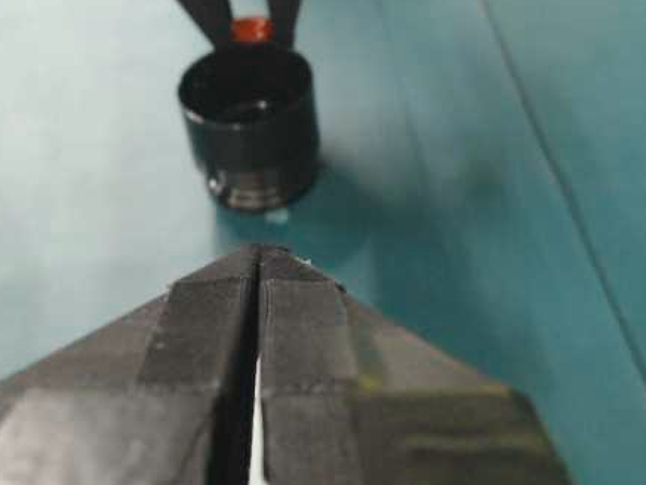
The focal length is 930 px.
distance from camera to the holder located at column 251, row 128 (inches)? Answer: roughly 18.0 in
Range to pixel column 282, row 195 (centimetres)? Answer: roughly 50.4 cm
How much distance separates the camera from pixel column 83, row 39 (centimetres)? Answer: roughly 67.2 cm
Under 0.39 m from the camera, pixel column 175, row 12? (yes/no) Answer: no
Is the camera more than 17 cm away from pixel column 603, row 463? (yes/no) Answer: yes
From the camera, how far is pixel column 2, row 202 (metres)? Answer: roughly 0.550 m
